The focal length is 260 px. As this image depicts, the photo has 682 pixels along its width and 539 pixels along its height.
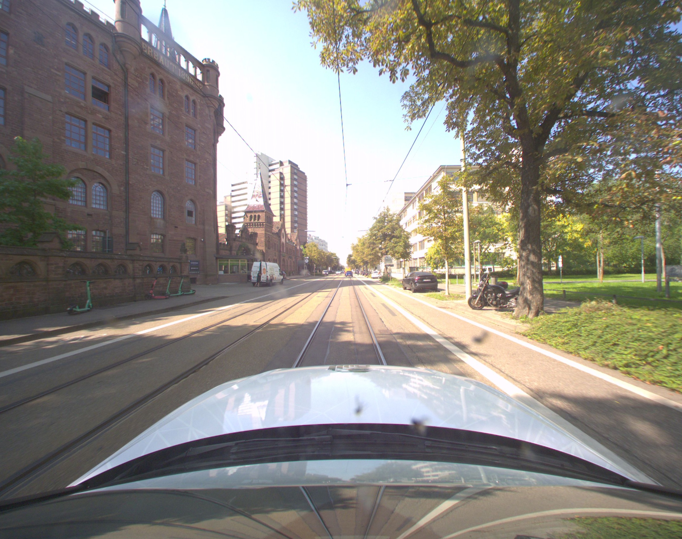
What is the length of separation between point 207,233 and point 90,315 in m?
19.2

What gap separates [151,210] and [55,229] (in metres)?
13.1

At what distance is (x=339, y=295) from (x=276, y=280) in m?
15.2

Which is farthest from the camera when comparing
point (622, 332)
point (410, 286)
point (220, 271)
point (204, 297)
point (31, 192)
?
point (220, 271)

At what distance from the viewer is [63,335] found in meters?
6.85

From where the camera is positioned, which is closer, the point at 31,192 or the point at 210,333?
the point at 210,333

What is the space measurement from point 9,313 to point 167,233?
663 inches

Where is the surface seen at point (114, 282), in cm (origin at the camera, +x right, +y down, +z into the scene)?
(-1040, 65, 1149)

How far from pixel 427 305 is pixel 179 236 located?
23414 millimetres

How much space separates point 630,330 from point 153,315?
13923 mm

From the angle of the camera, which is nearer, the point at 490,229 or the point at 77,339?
the point at 77,339

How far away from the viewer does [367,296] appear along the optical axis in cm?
1543

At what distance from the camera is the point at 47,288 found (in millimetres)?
8891

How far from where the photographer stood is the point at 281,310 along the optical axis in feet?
33.4

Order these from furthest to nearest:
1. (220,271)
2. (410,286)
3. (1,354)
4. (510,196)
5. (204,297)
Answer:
(220,271)
(410,286)
(204,297)
(510,196)
(1,354)

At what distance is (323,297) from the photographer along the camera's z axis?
14.9m

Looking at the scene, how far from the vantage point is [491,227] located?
26.2 metres

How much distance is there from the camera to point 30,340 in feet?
20.8

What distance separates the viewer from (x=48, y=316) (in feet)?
27.9

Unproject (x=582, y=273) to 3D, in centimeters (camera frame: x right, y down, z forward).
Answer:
(3171, 68, 3422)

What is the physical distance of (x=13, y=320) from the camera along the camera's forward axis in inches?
304

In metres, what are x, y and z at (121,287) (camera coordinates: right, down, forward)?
(-10.37, 0.87, 11.79)
